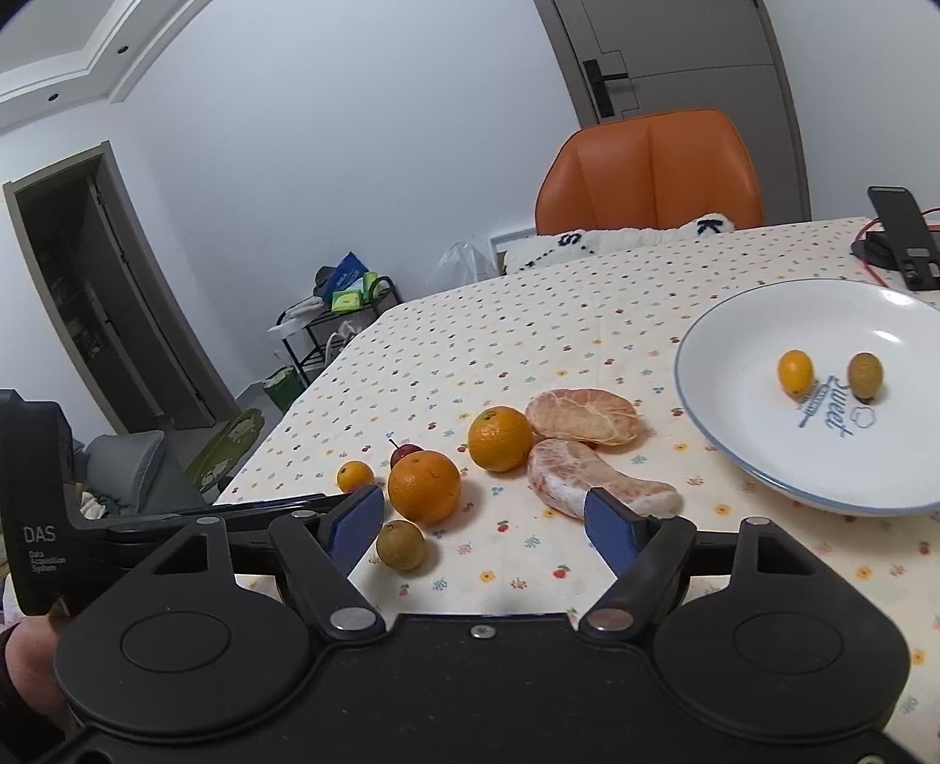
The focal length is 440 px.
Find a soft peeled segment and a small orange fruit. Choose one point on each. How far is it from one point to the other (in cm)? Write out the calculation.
Soft peeled segment: at (602, 417), depth ≈ 24.5 cm
Small orange fruit: at (500, 434), depth ≈ 24.8 cm
Difference across the image ≈ 5.9 cm
Depth difference = 24.8 - 24.5 = 0.3 cm
Total distance = √(difference across the image² + depth difference²) = √(5.9² + 0.3²) = 5.9 cm
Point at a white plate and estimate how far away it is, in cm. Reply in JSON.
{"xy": [850, 457], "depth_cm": 16.2}
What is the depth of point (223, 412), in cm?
256.0
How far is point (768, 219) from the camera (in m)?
1.420
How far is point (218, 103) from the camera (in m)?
1.559
